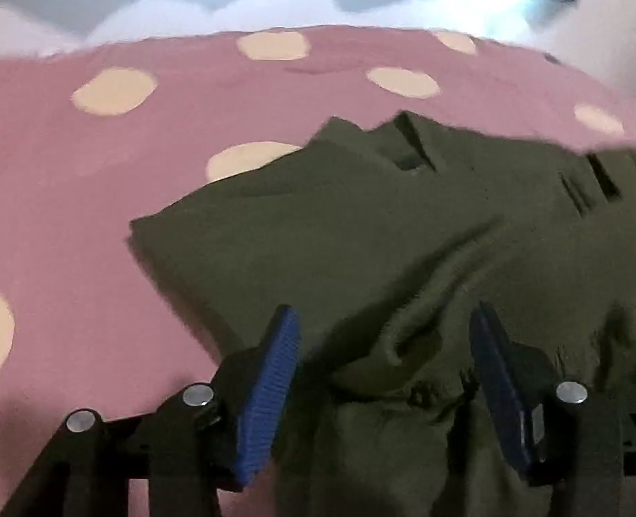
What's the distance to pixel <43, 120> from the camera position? 35.5 centimetres
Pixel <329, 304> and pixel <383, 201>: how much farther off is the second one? 7.1 centimetres
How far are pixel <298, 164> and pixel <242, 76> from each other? 22.4 centimetres
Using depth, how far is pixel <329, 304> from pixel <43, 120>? 36.0 centimetres
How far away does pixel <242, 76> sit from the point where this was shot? 47.4 centimetres
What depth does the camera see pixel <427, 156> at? 38.3 centimetres
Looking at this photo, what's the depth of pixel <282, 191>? 30.3 centimetres
